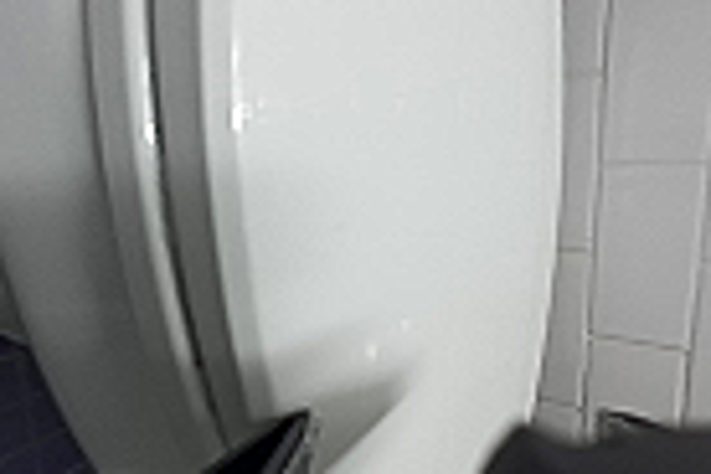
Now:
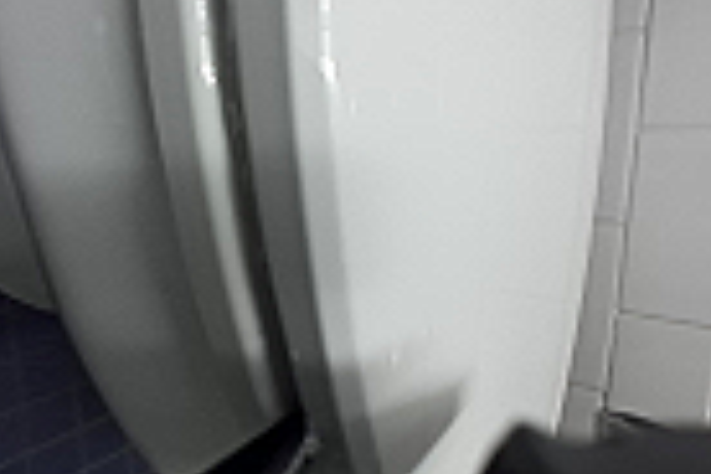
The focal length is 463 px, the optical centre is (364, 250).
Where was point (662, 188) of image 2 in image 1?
[623, 220]
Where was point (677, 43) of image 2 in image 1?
[631, 86]
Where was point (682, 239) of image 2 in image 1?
[644, 267]
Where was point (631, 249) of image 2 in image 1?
[598, 277]
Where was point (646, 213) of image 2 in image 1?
[610, 243]
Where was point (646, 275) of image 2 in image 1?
[613, 301]
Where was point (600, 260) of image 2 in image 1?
[570, 286]
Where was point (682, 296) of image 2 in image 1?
[647, 320]
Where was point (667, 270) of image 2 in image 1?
[632, 296]
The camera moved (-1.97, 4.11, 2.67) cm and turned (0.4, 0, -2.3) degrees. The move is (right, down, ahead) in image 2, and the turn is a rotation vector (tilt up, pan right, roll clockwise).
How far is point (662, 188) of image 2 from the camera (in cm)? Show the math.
Match in image 1: (623, 220)
Lens distortion: small
Corrected for the turn = (623, 220) rotated by (-0.4, 0, 2.3) degrees = (624, 234)
Parallax in y = 234 − 188 = 46 px
Pixels from centre = 234 − 250 = -16 px
Depth = (focal length × move down − pixels from centre × move ahead) ÷ parallax = (463 × 4.11 − (-16) × 2.67) ÷ 46 = (1902.93 − (-42.72)) ÷ 46 = 1945.65 ÷ 46 = 42.3 cm
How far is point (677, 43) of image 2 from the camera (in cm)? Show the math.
Match in image 1: (631, 86)
Lens distortion: small
Corrected for the turn = (631, 86) rotated by (-0.4, 0, 2.3) degrees = (637, 100)
Parallax in y = 100 − 43 = 57 px
Pixels from centre = 100 − 250 = -150 px
Depth = (focal length × move down − pixels from centre × move ahead) ÷ parallax = (463 × 4.11 − (-150) × 2.67) ÷ 57 = (1902.93 − (-400.5)) ÷ 57 = 2303.43 ÷ 57 = 40.4 cm
